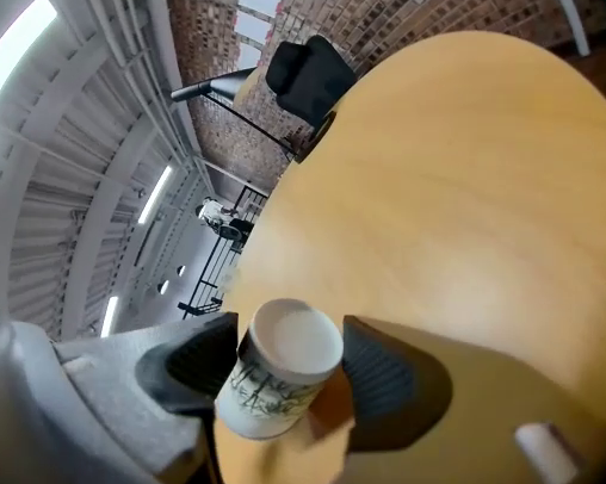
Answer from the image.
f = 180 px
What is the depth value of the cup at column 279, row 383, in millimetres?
~72 millimetres.
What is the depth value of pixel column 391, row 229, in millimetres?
~152 millimetres.
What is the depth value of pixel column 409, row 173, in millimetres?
~154 millimetres.
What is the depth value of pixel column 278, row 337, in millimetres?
~81 millimetres.
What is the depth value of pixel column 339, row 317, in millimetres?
~161 millimetres.
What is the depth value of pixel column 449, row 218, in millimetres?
~108 millimetres.
